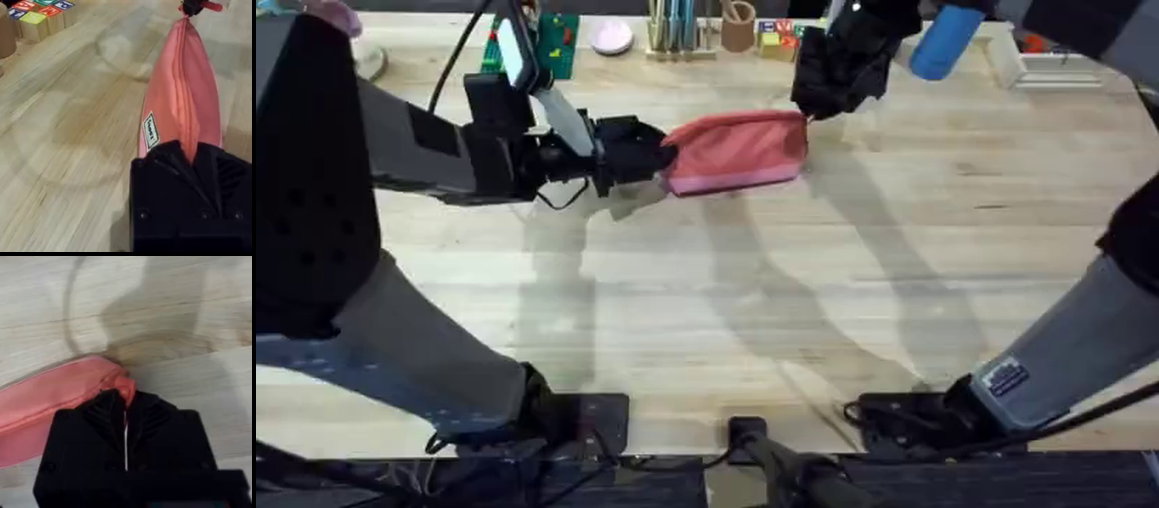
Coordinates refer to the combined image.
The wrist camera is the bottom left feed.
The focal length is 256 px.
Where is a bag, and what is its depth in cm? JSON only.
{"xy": [24, 424], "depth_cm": 22.5}
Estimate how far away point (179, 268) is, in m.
0.252
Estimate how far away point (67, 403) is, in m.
0.223
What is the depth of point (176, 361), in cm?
28.1
